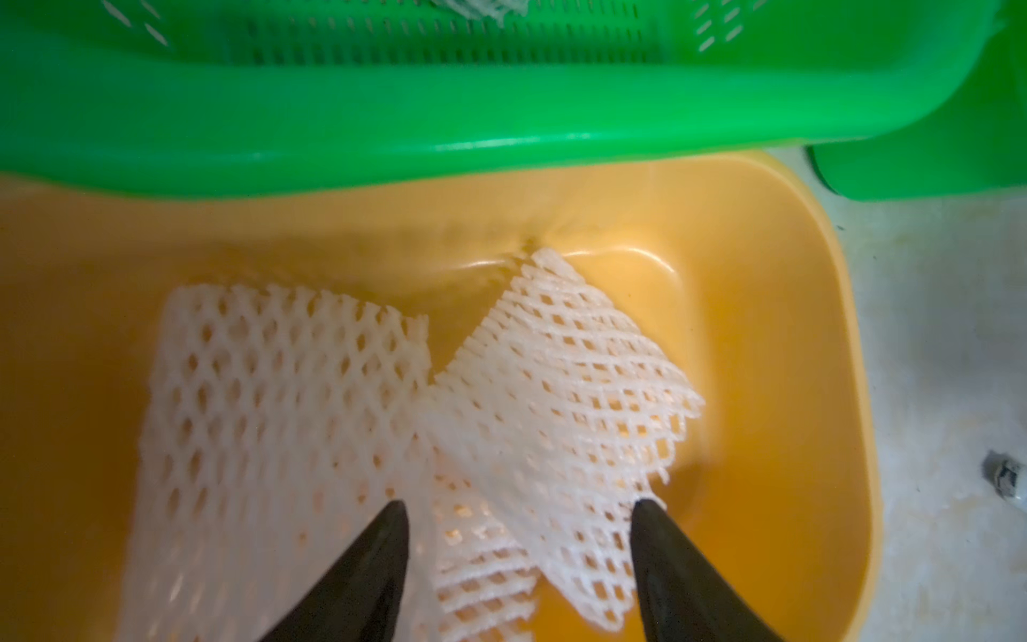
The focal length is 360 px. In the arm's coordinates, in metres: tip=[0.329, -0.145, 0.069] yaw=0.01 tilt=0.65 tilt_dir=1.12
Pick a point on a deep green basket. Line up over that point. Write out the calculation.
Deep green basket: pixel (166, 97)
Going straight down, the gripper lands at: (496, 489)
Offset right in the image ≈ -0.060 m
Offset up in the image ≈ 0.073 m
Image right, in the arm's axes = (cos(yaw), sin(yaw)) = (cos(0.01), sin(0.01)) = (1.000, 0.010)
Image up, in the arm's axes = (-sin(yaw), cos(yaw)) = (-0.010, 1.000)
Move = offset right × image right + offset up × image up = -0.060 × (1.000, 0.010) + 0.073 × (-0.010, 1.000) = (-0.061, 0.072) m
Target = tip + move = (0.329, -0.145) + (-0.061, 0.072) = (0.268, -0.073) m
Distance to move = √((-0.061)² + 0.072²) = 0.094 m
Lined up already (within 0.02 m)? 0.094 ≥ 0.02, so no
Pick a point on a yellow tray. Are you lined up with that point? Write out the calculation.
Yellow tray: pixel (704, 239)
Going straight down, the gripper lands at: (496, 489)
Offset right in the image ≈ 0.091 m
Offset up in the image ≈ 0.087 m
Image right, in the arm's axes = (cos(yaw), sin(yaw)) = (cos(0.01), sin(0.01)) = (1.000, 0.010)
Image up, in the arm's axes = (-sin(yaw), cos(yaw)) = (-0.010, 1.000)
Move = offset right × image right + offset up × image up = 0.091 × (1.000, 0.010) + 0.087 × (-0.010, 1.000) = (0.090, 0.088) m
Target = tip + move = (0.329, -0.145) + (0.090, 0.088) = (0.419, -0.057) m
Distance to move = √(0.090² + 0.088²) = 0.126 m
Lined up (within 0.02 m)? 0.126 ≥ 0.02, so no
